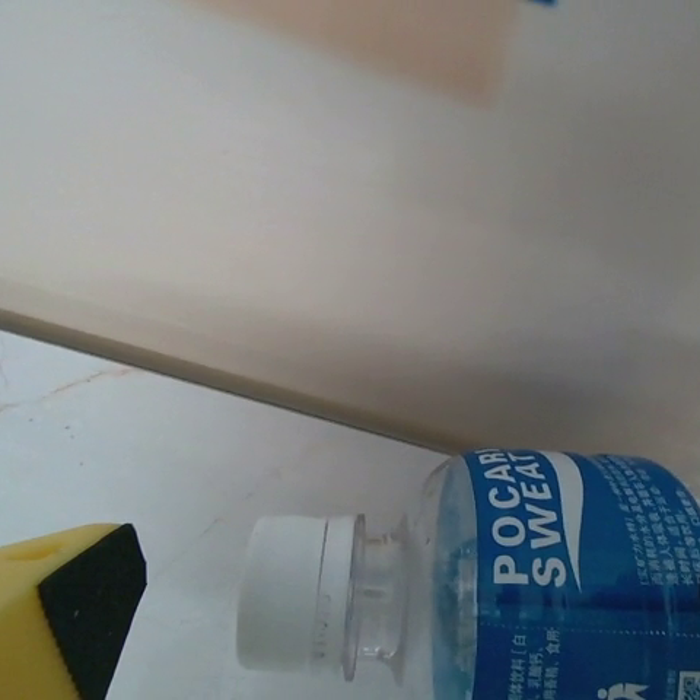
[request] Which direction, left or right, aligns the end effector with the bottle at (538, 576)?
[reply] Right.
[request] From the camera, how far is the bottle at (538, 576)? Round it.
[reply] 9cm.
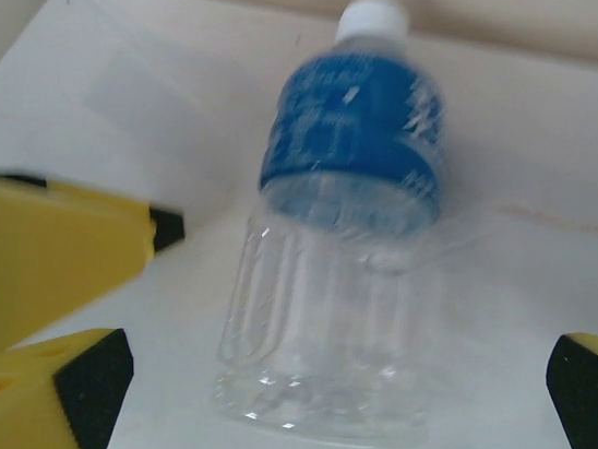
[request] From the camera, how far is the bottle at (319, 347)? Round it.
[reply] 17cm.
